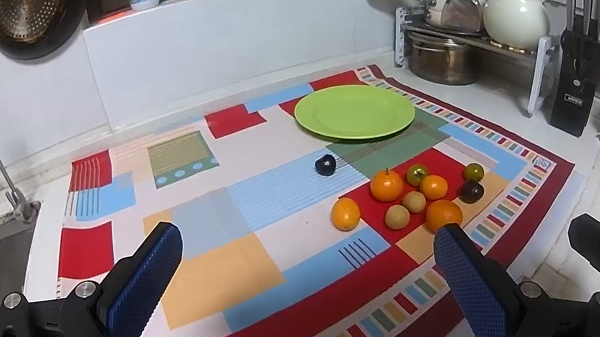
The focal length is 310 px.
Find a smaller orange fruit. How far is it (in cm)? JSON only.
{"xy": [346, 214], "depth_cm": 32.4}
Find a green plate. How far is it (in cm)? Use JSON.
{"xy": [340, 111], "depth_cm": 58.3}
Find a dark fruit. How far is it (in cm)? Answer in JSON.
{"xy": [470, 192], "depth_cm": 33.6}
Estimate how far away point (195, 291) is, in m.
0.268
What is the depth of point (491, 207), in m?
0.331
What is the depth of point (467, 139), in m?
0.470
